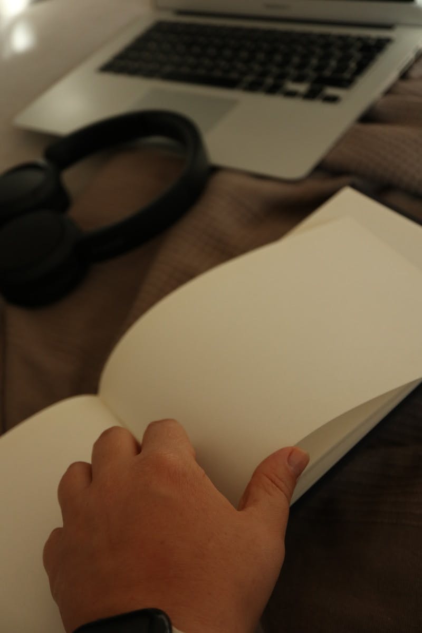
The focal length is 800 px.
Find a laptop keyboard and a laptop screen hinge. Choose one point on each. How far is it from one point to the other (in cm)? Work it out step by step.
Laptop keyboard: at (251, 59), depth ~ 78.8 cm
Laptop screen hinge: at (285, 20), depth ~ 82.1 cm
Gap in the image plane ~ 6.2 cm
Depth gap = 82.1 - 78.8 = 3.3 cm
Straight-line distance = sqrt(gap in the image plane**2 + depth gap**2) = sqrt(6.2**2 + 3.3**2) = 7.0 cm
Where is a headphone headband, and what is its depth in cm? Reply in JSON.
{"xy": [158, 206], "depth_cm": 65.3}
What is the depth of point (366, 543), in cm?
51.5
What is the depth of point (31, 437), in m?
0.549
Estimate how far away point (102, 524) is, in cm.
49.3
